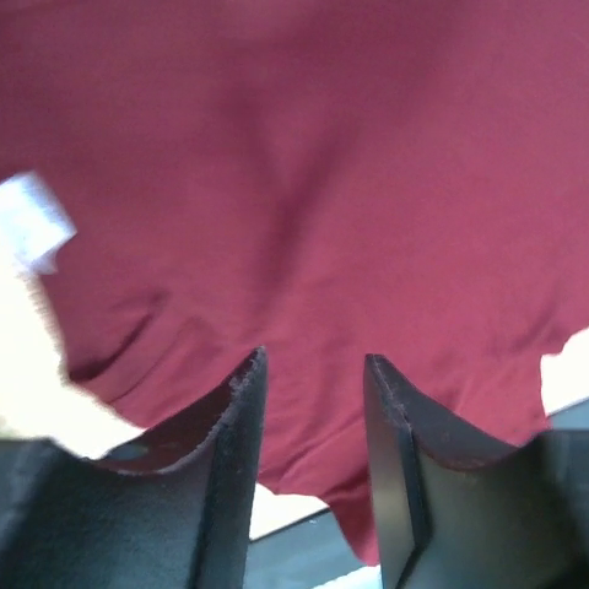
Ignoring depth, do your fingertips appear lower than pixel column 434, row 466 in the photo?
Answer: no
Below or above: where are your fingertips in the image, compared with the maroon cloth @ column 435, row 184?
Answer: below
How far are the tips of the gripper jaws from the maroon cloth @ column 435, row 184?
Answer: 14 cm
